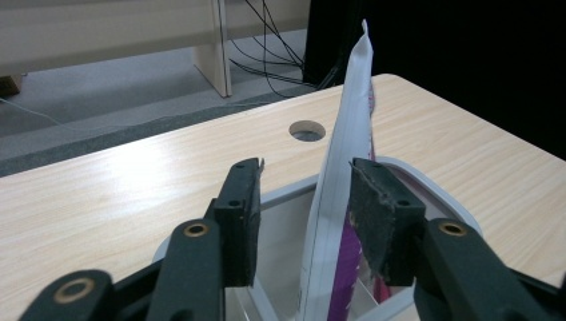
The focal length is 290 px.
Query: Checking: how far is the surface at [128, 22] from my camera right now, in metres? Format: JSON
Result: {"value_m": 1.25}
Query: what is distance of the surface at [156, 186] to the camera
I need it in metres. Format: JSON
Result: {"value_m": 0.31}
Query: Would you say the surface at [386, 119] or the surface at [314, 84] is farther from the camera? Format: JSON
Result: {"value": "surface at [314, 84]"}
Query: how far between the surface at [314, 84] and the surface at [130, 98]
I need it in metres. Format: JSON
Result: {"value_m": 1.09}
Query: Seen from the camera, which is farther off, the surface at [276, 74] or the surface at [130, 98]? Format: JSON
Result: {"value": "surface at [276, 74]"}
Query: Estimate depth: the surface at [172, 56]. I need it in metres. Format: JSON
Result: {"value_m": 2.11}
